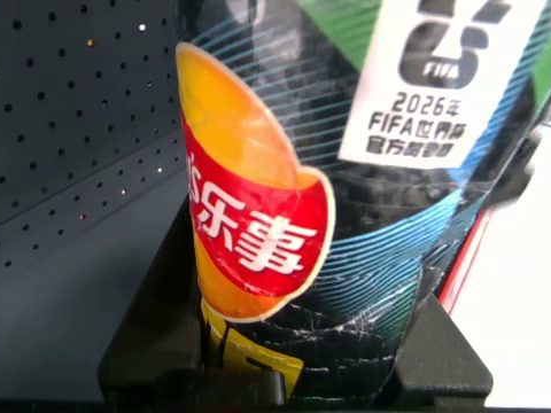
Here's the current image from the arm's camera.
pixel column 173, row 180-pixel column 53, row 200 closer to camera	Pixel column 53, row 200.
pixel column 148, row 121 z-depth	0.364 metres.
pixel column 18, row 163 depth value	0.270 metres.
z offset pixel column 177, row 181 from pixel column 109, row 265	0.103 metres.
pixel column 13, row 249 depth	0.295 metres.
